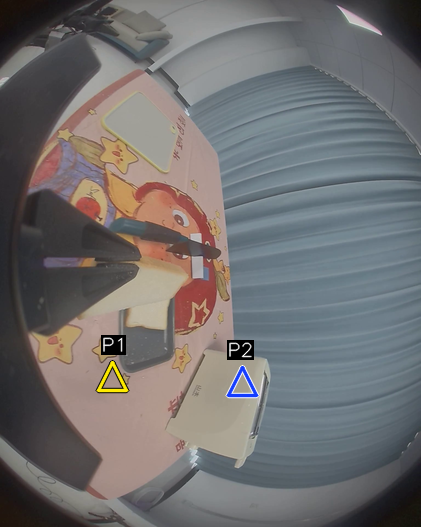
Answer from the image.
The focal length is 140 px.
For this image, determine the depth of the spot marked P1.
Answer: 14.5 cm.
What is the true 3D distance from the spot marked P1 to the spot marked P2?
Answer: 23.8 cm.
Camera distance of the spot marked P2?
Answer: 23.5 cm.
